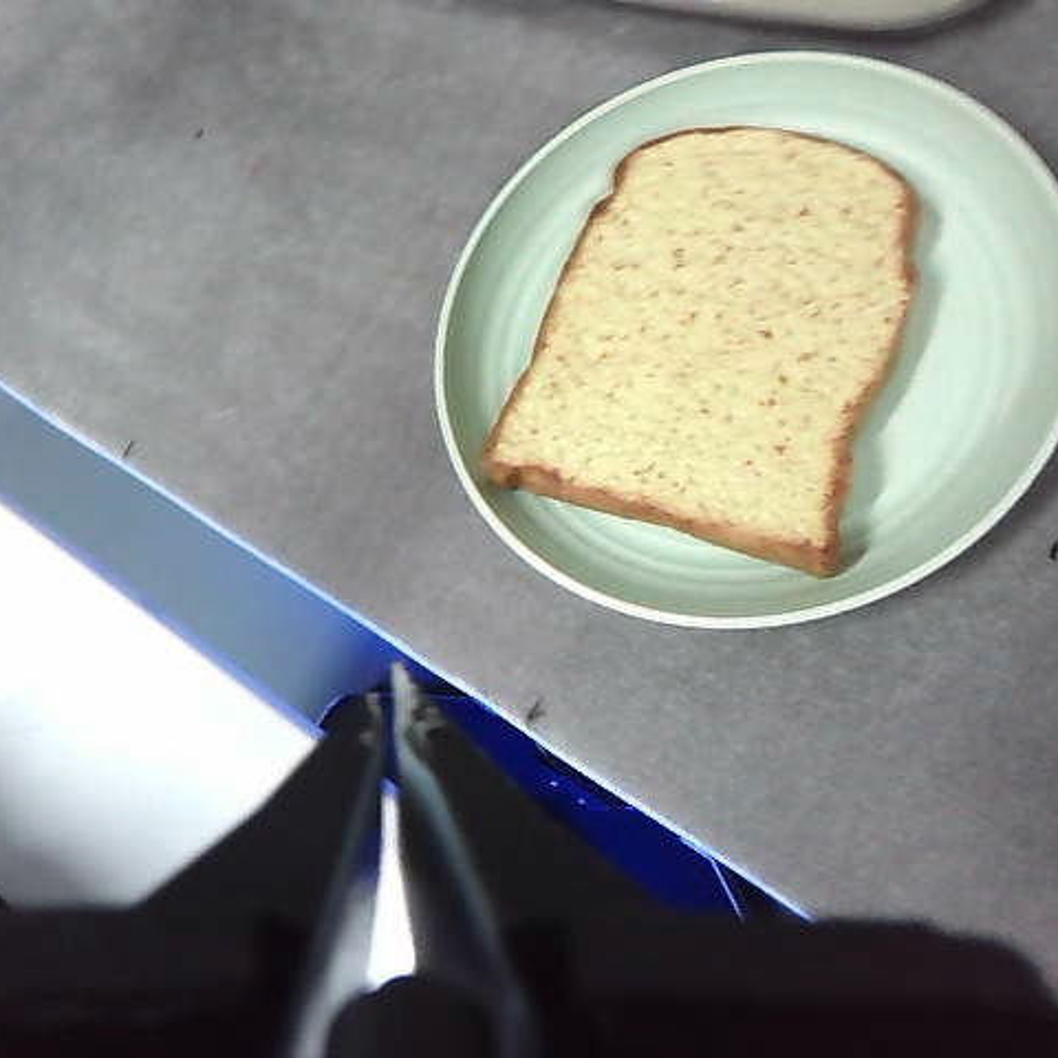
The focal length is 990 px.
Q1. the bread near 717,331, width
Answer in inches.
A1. Best guess: 4.3 inches.

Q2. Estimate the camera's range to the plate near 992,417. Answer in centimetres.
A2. Its depth is about 29.5 centimetres.

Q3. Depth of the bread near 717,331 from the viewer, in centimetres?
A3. Close to 32.1 centimetres.

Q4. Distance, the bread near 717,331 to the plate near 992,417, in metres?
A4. Roughly 0.083 metres in a straight line.

